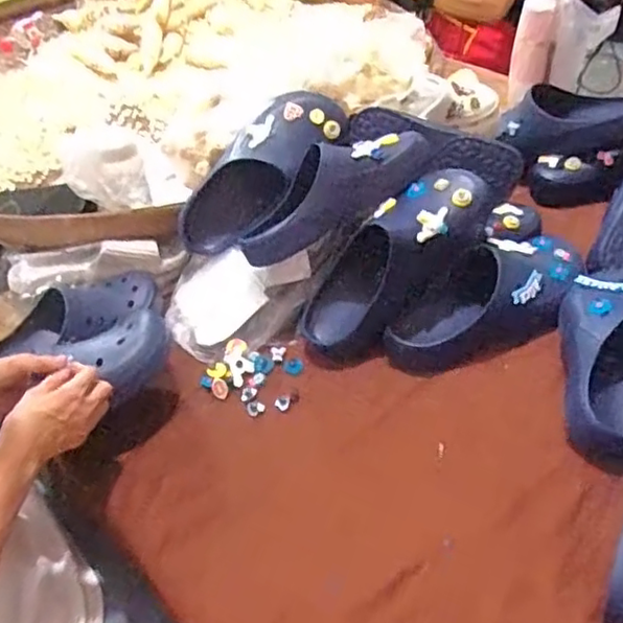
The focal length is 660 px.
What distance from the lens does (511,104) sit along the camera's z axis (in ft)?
3.725

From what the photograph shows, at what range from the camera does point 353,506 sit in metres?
0.733

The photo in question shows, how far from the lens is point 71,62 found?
154.1 centimetres

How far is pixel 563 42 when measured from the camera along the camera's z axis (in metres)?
1.094

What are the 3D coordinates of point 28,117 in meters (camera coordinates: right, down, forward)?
(-0.561, -0.385, 1.309)

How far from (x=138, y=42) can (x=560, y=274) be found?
1.083 meters

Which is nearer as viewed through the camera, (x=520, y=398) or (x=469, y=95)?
(x=520, y=398)

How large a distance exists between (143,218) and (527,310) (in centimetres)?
56.5

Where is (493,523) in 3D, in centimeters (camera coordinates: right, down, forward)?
(19.3, 22.4, 69.7)

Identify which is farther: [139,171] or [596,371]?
[139,171]

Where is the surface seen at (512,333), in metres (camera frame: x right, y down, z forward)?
(0.259, 0.029, 0.849)

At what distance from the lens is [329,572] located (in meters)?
0.688

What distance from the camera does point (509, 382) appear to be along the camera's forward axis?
829mm

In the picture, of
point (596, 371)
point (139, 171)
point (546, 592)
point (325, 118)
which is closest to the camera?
point (546, 592)

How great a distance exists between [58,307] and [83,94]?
689 millimetres

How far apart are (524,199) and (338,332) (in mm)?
521

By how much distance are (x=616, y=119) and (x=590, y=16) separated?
0.200 metres

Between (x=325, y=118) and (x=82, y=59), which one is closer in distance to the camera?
(x=325, y=118)

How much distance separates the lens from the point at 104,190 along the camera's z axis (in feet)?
3.412

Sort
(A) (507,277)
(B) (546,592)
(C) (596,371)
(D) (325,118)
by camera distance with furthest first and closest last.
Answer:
(D) (325,118) → (A) (507,277) → (C) (596,371) → (B) (546,592)

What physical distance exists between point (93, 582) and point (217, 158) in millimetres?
586

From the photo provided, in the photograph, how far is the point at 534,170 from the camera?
42.93 inches

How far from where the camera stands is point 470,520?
702 mm
